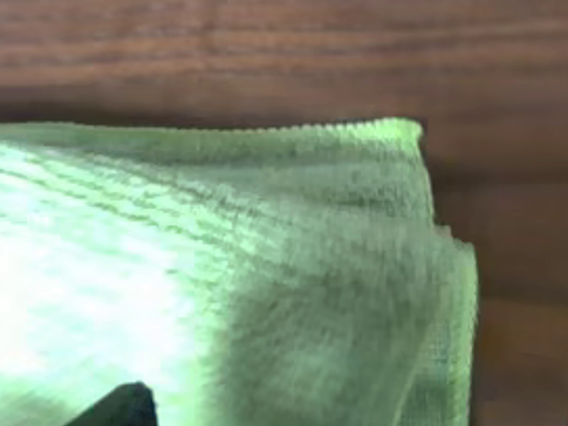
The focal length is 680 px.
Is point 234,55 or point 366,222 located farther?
point 234,55

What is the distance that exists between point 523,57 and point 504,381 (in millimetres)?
78

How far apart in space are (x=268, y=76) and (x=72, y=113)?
54 millimetres

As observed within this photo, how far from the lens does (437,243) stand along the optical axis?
150 mm

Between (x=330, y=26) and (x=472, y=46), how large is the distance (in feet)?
0.121

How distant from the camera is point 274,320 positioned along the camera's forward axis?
0.148 meters

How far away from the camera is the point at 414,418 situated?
0.490 ft

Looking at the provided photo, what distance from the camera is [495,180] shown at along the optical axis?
15.8cm

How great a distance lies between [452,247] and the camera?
15.1cm

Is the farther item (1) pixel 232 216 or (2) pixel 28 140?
(2) pixel 28 140

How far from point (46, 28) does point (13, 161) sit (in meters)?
0.052

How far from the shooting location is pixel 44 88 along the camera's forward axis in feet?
0.619

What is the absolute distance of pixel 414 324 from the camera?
5.78 inches

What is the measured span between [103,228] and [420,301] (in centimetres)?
7.1

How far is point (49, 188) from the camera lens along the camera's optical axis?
0.155 meters

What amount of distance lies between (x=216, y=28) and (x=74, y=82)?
41mm

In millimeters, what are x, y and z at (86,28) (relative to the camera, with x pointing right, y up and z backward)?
(-53, 51, -189)

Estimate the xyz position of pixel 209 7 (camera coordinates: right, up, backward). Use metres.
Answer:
(-0.019, 0.055, -0.183)

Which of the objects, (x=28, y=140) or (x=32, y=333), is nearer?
(x=32, y=333)

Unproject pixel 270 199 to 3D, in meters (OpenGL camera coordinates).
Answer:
(-0.003, 0.003, -0.153)

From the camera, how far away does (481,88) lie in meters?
0.162
